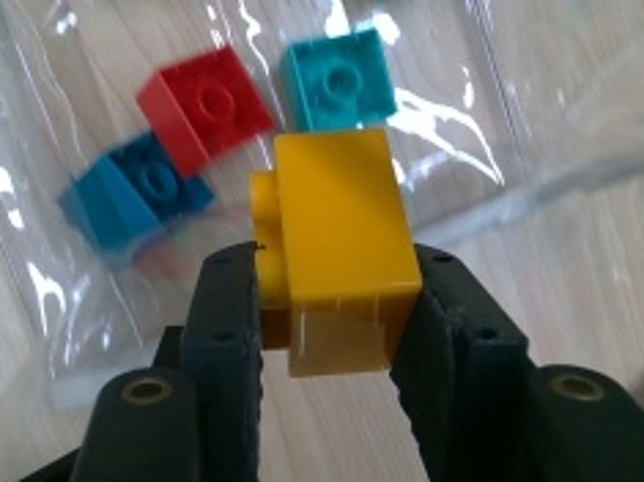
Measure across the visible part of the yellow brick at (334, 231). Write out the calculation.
True span ≈ 4.0 cm
Endpoints: (327, 134), (346, 374)
Span in the image = √((346 - 327)² + (374 - 134)²) = 241 px
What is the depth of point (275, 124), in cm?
21.7
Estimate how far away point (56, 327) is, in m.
0.205
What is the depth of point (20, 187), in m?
0.201
